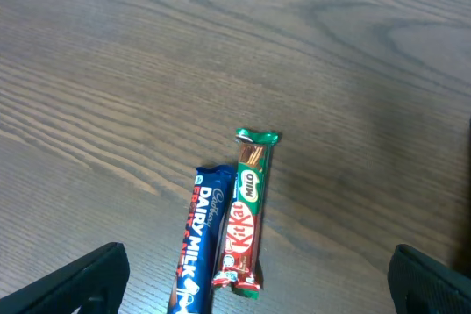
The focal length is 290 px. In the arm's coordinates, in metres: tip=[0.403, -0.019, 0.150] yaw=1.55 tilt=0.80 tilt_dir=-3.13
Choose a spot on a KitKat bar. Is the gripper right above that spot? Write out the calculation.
KitKat bar: at (239, 258)
Going straight down, the gripper lands at: (259, 258)
Error right in the picture ≈ -0.016 m
Error up in the picture ≈ 0.000 m
Picture right, in the arm's axes = (cos(yaw), sin(yaw)) = (cos(1.55), sin(1.55)) = (0.021, 1.000)
Picture up, in the arm's axes = (-sin(yaw), cos(yaw)) = (-1.000, 0.021)
Move = error right × picture right + error up × picture up = -0.016 × (0.021, 1.000) + 0.000 × (-1.000, 0.021) = (0.000, -0.016) m
Target = tip + move = (0.403, -0.019) + (0.000, -0.016) = (0.403, -0.035) m
Length of the move = √(0.000² + (-0.016)²) = 0.016 m
Lined up (within 0.02 m)? 0.016 < 0.02, so yes
